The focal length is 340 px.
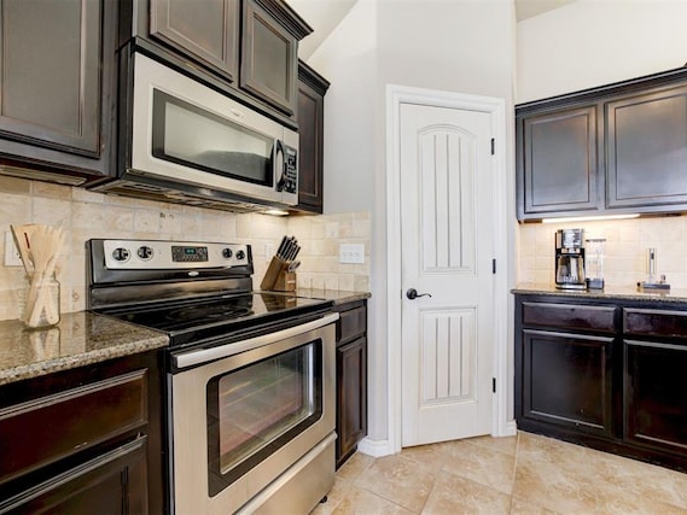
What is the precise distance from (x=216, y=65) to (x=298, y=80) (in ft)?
2.36

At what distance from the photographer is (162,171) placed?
4.02 feet

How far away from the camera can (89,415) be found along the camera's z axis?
828 mm

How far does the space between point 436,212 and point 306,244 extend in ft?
2.88

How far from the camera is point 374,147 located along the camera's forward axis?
2063 millimetres

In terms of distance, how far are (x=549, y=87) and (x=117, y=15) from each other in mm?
2980

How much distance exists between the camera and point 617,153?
2243 mm

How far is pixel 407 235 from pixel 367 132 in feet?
2.21

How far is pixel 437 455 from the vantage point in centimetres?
204

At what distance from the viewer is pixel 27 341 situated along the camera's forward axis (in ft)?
2.99

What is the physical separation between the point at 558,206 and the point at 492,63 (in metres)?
1.07

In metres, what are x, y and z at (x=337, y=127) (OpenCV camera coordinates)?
(-0.04, -0.84, 2.22)

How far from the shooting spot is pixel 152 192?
1400mm

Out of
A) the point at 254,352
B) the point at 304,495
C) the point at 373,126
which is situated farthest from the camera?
the point at 373,126

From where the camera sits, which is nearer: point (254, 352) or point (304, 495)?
point (254, 352)

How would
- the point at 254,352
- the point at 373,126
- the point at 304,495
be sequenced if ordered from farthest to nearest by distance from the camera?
the point at 373,126
the point at 304,495
the point at 254,352

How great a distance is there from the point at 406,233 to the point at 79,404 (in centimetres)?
171

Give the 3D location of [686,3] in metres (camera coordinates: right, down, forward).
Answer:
(2.36, -1.75, 2.37)

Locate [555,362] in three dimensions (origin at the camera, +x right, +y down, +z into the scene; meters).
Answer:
(1.35, 0.67, 2.20)

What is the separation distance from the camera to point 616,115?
224 centimetres

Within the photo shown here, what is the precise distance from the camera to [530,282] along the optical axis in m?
2.69

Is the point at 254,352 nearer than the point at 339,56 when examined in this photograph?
Yes

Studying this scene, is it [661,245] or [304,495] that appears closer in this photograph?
[304,495]
